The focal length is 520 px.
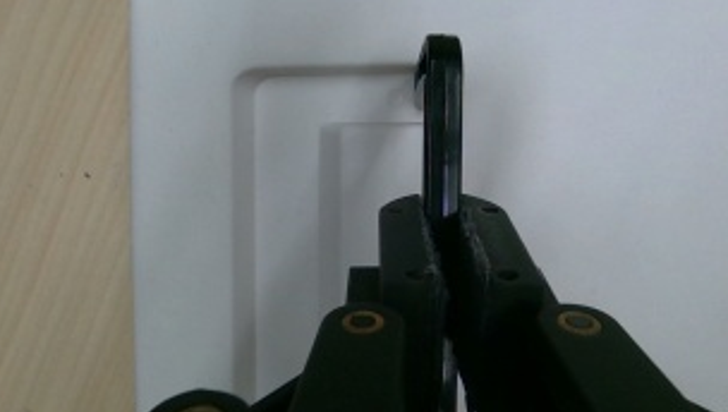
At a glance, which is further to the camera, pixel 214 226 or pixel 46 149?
pixel 46 149

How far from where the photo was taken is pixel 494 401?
0.077 m

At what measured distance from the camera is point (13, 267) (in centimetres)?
21.9

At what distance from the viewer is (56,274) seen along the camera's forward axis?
0.216m

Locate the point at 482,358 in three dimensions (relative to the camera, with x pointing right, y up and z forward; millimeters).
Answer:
(18, -23, 76)

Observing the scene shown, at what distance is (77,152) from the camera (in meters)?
0.212

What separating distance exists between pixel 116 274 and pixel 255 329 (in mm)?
70

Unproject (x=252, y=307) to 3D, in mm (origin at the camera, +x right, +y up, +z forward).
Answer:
(-37, -35, 179)

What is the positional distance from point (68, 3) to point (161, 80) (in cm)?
7.1

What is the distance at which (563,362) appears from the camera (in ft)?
0.206

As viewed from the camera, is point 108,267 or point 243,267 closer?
point 243,267

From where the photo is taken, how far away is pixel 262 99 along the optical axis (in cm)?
17.4

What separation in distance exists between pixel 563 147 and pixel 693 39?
0.183ft

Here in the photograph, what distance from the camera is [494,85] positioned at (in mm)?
160

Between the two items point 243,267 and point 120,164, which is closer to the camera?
point 243,267

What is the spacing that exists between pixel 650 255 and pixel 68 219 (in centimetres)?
21.8

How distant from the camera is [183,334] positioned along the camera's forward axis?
180 mm

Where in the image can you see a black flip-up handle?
[441, 132]
